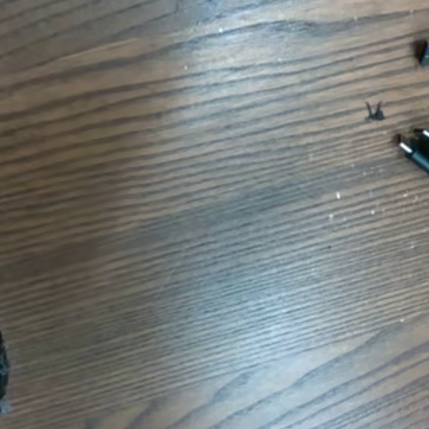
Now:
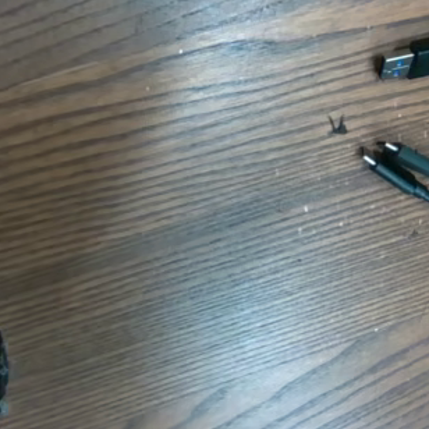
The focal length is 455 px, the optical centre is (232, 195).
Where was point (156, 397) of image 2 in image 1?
[180, 379]
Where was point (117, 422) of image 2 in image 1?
[140, 402]
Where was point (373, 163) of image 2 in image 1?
[410, 151]
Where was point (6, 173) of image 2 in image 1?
[40, 149]
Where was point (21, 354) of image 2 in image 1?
[48, 331]
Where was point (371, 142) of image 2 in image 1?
[407, 130]
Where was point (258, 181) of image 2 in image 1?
[291, 166]
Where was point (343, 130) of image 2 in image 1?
[380, 116]
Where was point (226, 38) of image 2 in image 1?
[266, 18]
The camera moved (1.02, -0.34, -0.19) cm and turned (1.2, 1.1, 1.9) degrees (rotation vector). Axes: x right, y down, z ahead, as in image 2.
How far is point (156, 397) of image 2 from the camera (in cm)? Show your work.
Match in image 1: (180, 379)
Lens distortion: small
Without the rotation = (180, 379) rotated by (-1.2, -1.1, -1.9) degrees = (177, 392)
Shift in x = 177 - 156 = 21 px
Pixels from centre = 177 - 232 = -55 px
Depth = (focal length * move right - pixels from centre * move ahead) / shift = (455 * 1.02 - (-55) * (-0.19)) / 21 = (464.1 - 10.45) / 21 = 453.65 / 21 = 21.6 cm
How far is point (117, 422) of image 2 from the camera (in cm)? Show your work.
Match in image 1: (140, 402)
Lens distortion: small
Without the rotation = (140, 402) rotated by (-1.2, -1.1, -1.9) degrees = (137, 418)
Shift in x = 137 - 117 = 20 px
Pixels from centre = 137 - 232 = -95 px
Depth = (focal length * move right - pixels from centre * move ahead) / shift = (455 * 1.02 - (-95) * (-0.19)) / 20 = (464.1 - 18.05) / 20 = 446.05 / 20 = 22.3 cm
